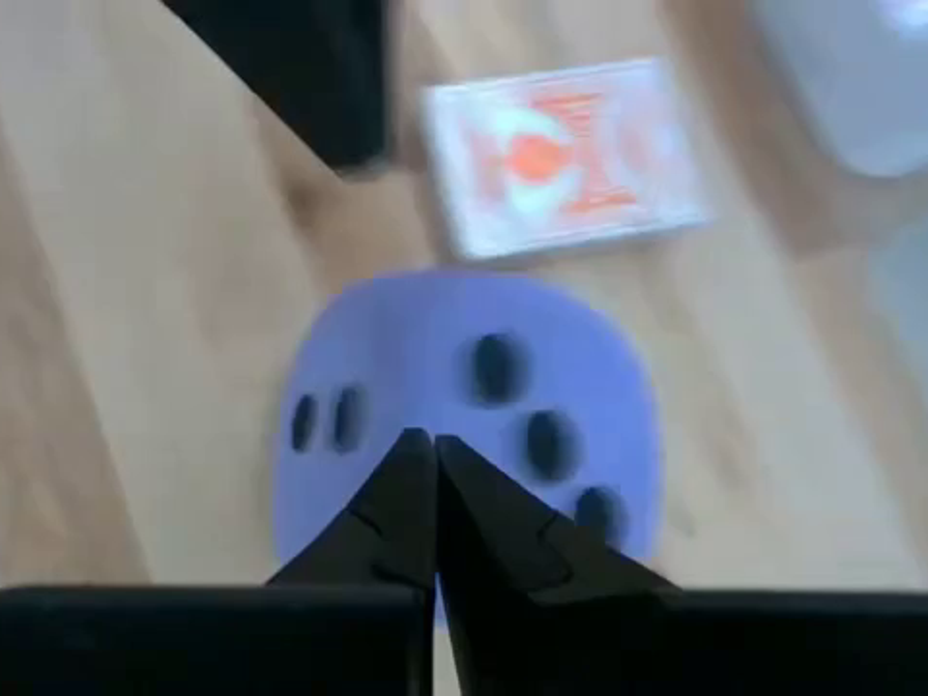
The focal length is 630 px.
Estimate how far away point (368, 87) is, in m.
0.126
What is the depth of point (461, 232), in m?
0.217
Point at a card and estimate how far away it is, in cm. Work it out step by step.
Position in the image: (563, 163)
Endpoints: (438, 176), (685, 138)
Size in the image = sqrt((685 - 438)**2 + (176 - 138)**2) = 250 px
Actual size ~ 9.3 cm
Depth = focal length * actual size / size in the image = 630 * 9.3 / 250 = 23.4 cm
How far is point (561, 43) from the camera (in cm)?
25.3
